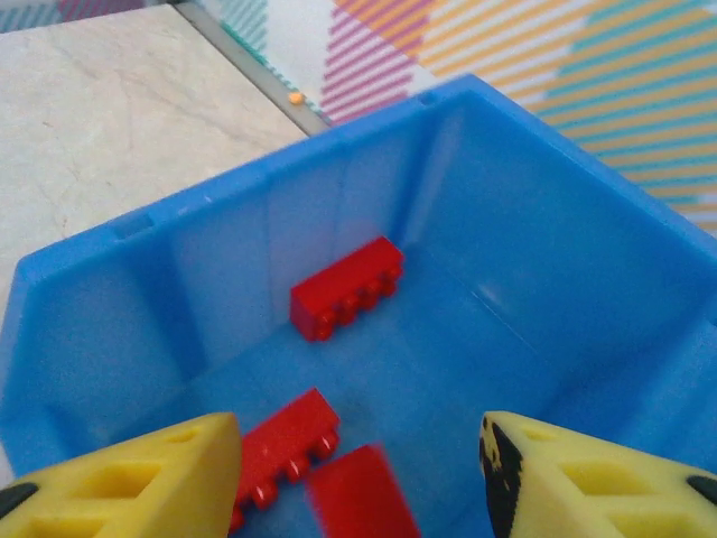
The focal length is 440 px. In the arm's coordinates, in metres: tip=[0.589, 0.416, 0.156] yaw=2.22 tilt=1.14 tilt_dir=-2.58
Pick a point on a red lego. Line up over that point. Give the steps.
Red lego: pixel (350, 286)
Going straight down, the gripper lands at: (316, 512)
Offset right in the image: about 0.012 m
Offset up in the image: about 0.104 m
Image right, in the arm's axes = (cos(yaw), sin(yaw)) = (cos(2.22), sin(2.22)) = (-0.605, 0.797)
Image up, in the arm's axes = (-sin(yaw), cos(yaw)) = (-0.797, -0.605)
Move = offset right * image right + offset up * image up = 0.012 * (-0.605, 0.797) + 0.104 * (-0.797, -0.605) = (-0.090, -0.053) m
Target = tip + move = (0.589, 0.416) + (-0.090, -0.053) = (0.499, 0.363) m
Distance to move = sqrt((-0.090)^2 + (-0.053)^2) = 0.104 m
Already lined up (within 0.02 m)? 0.104 >= 0.02, so no
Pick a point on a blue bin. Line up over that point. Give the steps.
Blue bin: pixel (553, 302)
Going straight down, the gripper lands at: (316, 512)
Offset right in the image: about 0.112 m
Offset up in the image: about 0.092 m
Image right, in the arm's axes = (cos(yaw), sin(yaw)) = (cos(2.22), sin(2.22)) = (-0.605, 0.797)
Image up, in the arm's axes = (-sin(yaw), cos(yaw)) = (-0.797, -0.605)
Move = offset right * image right + offset up * image up = 0.112 * (-0.605, 0.797) + 0.092 * (-0.797, -0.605) = (-0.141, 0.034) m
Target = tip + move = (0.589, 0.416) + (-0.141, 0.034) = (0.448, 0.450) m
Distance to move = sqrt((-0.141)^2 + 0.034^2) = 0.145 m
Already lined up (within 0.02 m)? 0.145 >= 0.02, so no
